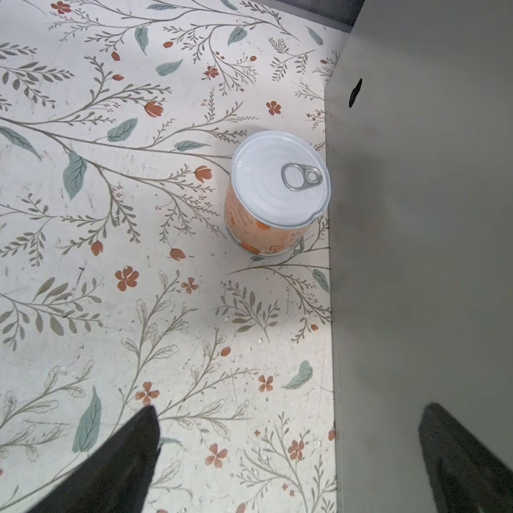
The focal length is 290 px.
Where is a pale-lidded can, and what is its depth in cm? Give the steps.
Location: (279, 189)
Opposite edges: (229, 186), (327, 204)
Apparent size = sqrt((327 - 229)^2 + (204 - 186)^2) = 100 px
Real size: about 7.2 cm
Depth = focal length * real size / apparent size = 290 * 7.2 / 100 = 20.9 cm
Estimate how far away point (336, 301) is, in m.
0.247
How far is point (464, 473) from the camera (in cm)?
7.2
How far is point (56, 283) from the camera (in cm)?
20.4
